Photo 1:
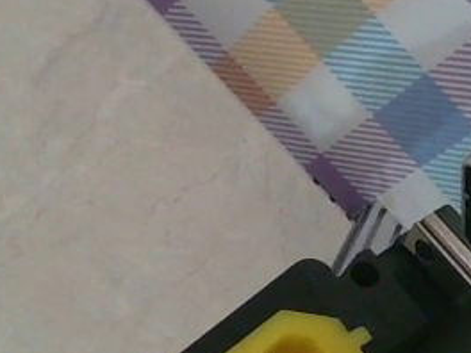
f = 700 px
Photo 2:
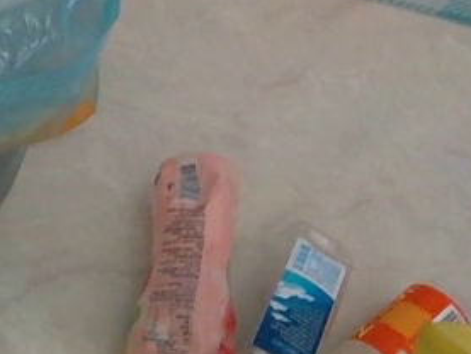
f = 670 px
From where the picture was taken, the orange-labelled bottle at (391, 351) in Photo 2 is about 476 millimetres away.
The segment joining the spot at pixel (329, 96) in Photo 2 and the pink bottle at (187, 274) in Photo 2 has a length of 283 millimetres.
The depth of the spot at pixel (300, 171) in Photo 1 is 816 millimetres.
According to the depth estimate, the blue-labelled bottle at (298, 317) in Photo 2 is 462 millimetres from the camera.
